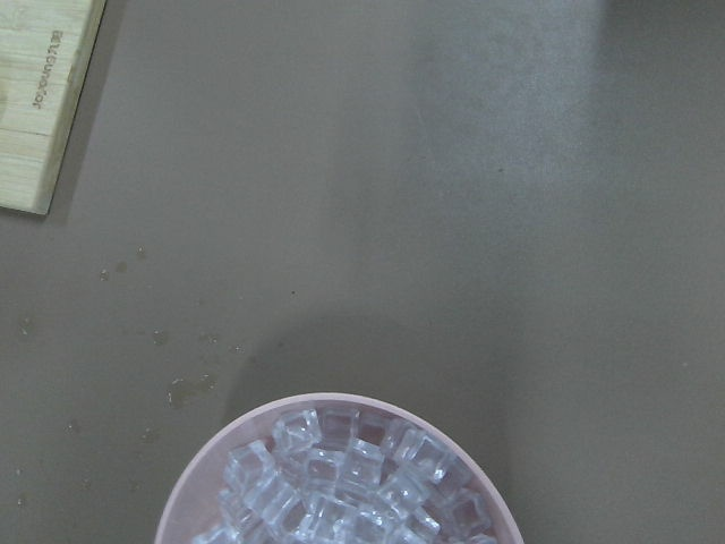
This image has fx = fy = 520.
- Please tell me the depth of the point at (546, 196) as seen from the camera.
- From the lens, the point at (546, 196) is about 14.2 inches away.
- Please tell me the depth of the point at (83, 161) as seen from the camera.
- From the lens, the point at (83, 161) is about 17.5 inches away.
- Please tell me the depth of the point at (621, 350) as seen from the camera.
- From the lens, the point at (621, 350) is about 13.3 inches away.
- Please tell me the depth of the point at (495, 143) as seen from the camera.
- From the lens, the point at (495, 143) is about 14.7 inches away.
- Please tell me the depth of the point at (426, 164) as seen from the camera.
- From the lens, the point at (426, 164) is about 15.0 inches away.
- Please tell me the depth of the point at (2, 401) as seen from the camera.
- From the lens, the point at (2, 401) is about 16.9 inches away.
- Please report the distance between the lens and the point at (671, 390).
- The point at (671, 390) has a depth from the camera of 12.9 inches.
- How far is the point at (2, 401) to the point at (621, 350)?
- The estimated distance from the point at (621, 350) to the point at (2, 401) is 18.7 inches.
